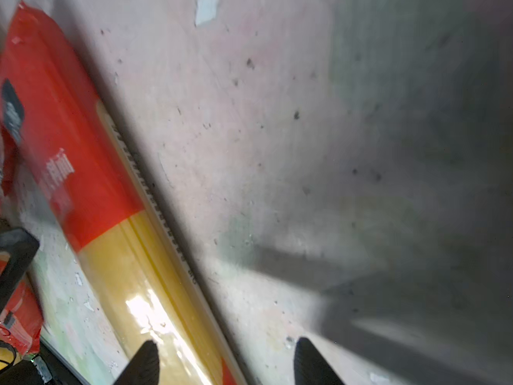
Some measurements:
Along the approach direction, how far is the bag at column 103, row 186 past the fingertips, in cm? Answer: 4.2 cm.
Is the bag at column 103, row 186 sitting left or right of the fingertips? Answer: left
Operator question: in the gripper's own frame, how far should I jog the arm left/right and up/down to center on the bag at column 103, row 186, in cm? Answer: Left by 5.0 cm / up by 4.3 cm.
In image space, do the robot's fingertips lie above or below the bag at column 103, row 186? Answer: Below.
